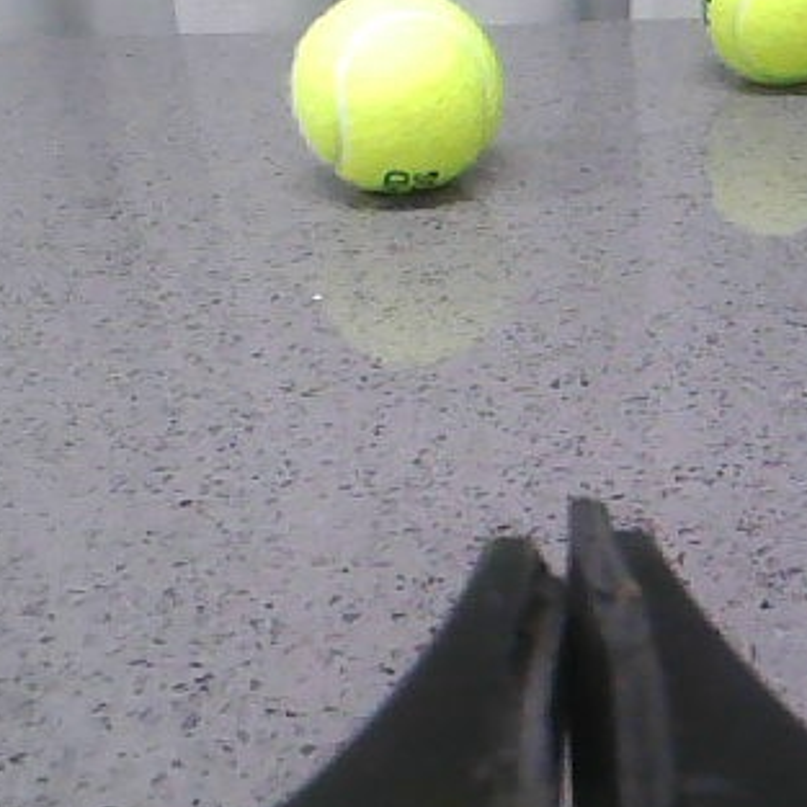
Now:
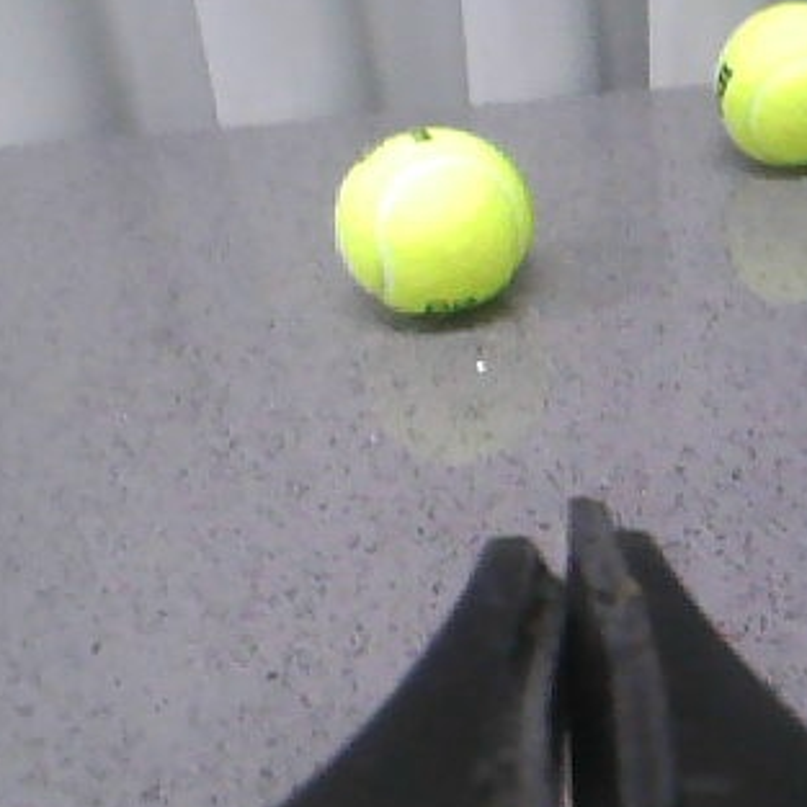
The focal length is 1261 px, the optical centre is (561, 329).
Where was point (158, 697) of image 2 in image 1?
[55, 519]
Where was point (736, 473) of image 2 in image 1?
[711, 338]
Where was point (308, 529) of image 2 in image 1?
[239, 374]
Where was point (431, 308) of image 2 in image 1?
[390, 180]
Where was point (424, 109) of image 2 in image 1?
hidden
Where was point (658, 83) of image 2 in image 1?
[640, 14]
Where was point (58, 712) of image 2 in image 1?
out of view
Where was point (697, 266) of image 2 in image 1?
[675, 163]
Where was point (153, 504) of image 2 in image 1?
[70, 346]
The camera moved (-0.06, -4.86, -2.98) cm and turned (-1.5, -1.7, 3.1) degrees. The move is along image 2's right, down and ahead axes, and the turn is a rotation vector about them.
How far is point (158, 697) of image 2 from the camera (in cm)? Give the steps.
Match in image 1: (55, 519)
Lens distortion: small
Without the rotation = (55, 519) rotated by (1.5, 1.7, -3.1) degrees = (110, 509)
Disparity in y = 509 − 697 = -188 px
Pixels from centre = 509 − 329 = 180 px
Depth = (focal length × move down − pixels from centre × move ahead) ÷ disparity = (1261 × (-4.86) − 180 × (-2.98)) ÷ (-188) = (-6128.46 − (-536.4)) ÷ (-188) = -5592.06 ÷ (-188) = 29.7 cm
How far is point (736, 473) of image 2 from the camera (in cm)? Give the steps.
Match in image 1: (711, 338)
Lens distortion: small
Without the rotation = (711, 338) rotated by (1.5, 1.7, -3.1) degrees = (748, 296)
Disparity in y = 296 − 473 = -177 px
Pixels from centre = 296 − 329 = -33 px
Depth = (focal length × move down − pixels from centre × move ahead) ÷ disparity = (1261 × (-4.86) − (-33) × (-2.98)) ÷ (-177) = (-6128.46 − 98.34) ÷ (-177) = -6226.8 ÷ (-177) = 35.2 cm
